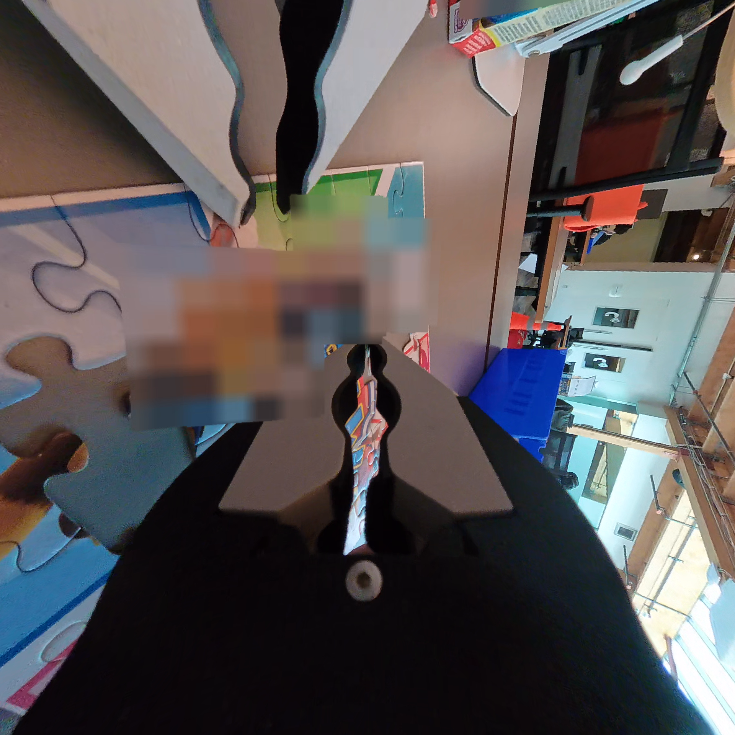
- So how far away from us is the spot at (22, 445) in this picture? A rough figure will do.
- approx. 7 cm
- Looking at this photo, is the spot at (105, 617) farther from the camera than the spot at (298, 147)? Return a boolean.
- false
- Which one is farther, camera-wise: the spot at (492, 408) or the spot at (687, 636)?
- the spot at (687, 636)
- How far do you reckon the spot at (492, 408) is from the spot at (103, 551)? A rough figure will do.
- approx. 38 cm
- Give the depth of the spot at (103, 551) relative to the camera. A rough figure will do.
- approx. 9 cm
